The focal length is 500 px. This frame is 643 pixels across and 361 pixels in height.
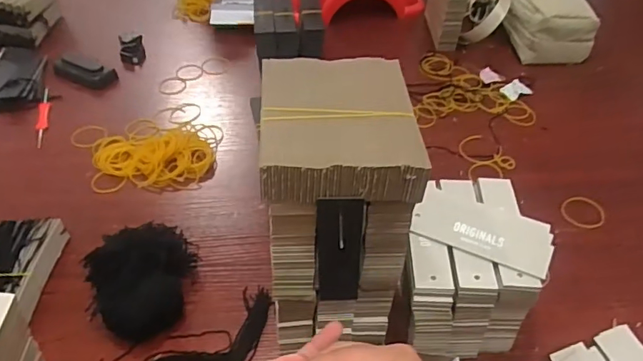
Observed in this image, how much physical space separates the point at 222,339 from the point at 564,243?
402 mm

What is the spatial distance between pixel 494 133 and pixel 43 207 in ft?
1.972

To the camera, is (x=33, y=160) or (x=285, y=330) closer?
(x=285, y=330)

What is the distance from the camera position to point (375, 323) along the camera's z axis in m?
0.454

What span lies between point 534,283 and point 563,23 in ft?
1.740

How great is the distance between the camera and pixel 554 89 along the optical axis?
2.592 feet

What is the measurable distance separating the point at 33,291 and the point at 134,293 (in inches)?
4.63

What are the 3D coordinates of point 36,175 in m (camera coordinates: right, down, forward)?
(-0.367, -0.006, 0.644)

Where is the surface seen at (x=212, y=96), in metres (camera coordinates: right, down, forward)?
(-0.171, -0.132, 0.786)

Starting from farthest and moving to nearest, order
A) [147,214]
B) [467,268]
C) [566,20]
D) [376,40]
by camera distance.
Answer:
1. [376,40]
2. [566,20]
3. [147,214]
4. [467,268]

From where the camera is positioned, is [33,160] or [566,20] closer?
[33,160]

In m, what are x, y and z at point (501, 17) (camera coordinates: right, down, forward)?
(0.303, -0.274, 0.839)

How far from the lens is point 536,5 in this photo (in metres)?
0.812

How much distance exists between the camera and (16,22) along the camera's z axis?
840 mm

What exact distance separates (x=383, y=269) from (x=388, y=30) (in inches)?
26.70

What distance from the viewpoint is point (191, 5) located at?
976mm

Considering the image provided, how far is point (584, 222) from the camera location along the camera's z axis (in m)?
0.601

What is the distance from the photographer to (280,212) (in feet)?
1.127

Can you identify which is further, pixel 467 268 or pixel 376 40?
pixel 376 40

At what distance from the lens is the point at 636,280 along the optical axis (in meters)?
0.539

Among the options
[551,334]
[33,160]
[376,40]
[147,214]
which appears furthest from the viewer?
[376,40]

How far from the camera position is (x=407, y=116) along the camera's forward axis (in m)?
0.348

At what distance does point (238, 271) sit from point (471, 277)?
25.6 centimetres
